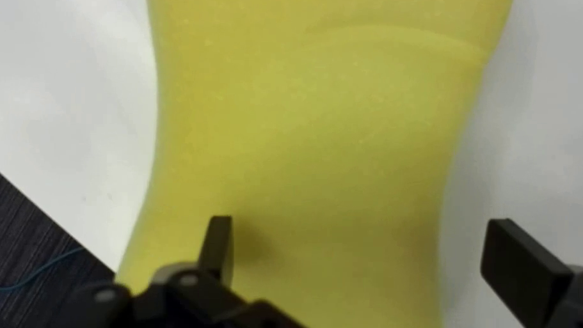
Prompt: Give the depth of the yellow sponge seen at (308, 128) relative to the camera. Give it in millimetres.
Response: 165 mm

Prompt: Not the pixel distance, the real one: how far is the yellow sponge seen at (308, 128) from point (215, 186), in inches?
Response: 1.6 in

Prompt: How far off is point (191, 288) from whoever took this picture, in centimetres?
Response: 11.0 cm

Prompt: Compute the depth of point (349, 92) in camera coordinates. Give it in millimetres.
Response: 163 mm

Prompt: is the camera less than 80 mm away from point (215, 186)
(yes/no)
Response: No

